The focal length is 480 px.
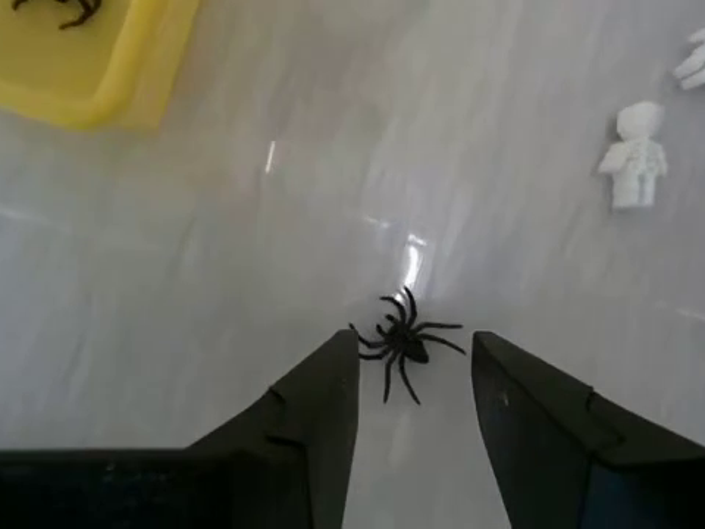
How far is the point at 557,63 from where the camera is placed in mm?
155

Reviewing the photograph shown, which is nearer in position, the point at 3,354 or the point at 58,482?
the point at 58,482

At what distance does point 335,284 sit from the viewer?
145 mm

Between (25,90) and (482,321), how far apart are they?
12.7cm

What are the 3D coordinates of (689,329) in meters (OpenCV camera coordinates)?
(0.118, 0.023, 0.159)

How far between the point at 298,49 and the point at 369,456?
0.413 ft

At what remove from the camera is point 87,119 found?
0.084 m

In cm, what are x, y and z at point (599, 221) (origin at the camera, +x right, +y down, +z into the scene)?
(8.3, -1.5, 15.6)

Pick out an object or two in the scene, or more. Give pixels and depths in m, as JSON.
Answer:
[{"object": "black spider", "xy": [404, 338], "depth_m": 0.146}, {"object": "bench", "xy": [194, 294], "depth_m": 0.140}]

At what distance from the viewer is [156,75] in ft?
0.391

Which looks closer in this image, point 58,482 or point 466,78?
point 58,482

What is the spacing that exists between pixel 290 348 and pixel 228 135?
0.066 m

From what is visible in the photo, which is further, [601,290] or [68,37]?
[601,290]

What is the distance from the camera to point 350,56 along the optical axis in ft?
0.482

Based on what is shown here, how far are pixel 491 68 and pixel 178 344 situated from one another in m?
0.129

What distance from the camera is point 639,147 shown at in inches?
5.93

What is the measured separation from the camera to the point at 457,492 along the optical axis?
14.8cm

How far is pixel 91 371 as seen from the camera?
5.36 inches
